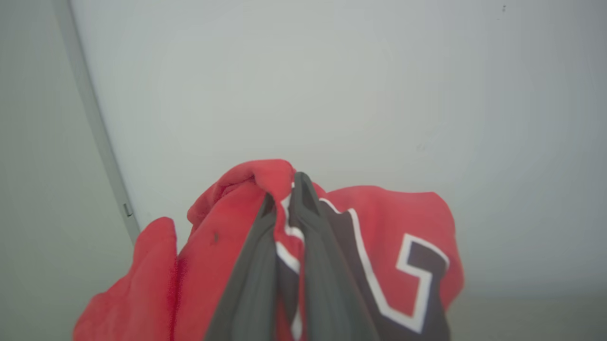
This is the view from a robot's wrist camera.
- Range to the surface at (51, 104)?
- 38.5 cm
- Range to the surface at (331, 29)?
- 38.9 cm
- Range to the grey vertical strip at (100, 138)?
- 47.4 cm
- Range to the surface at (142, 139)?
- 50.0 cm
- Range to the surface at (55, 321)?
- 39.2 cm
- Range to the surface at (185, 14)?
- 40.4 cm
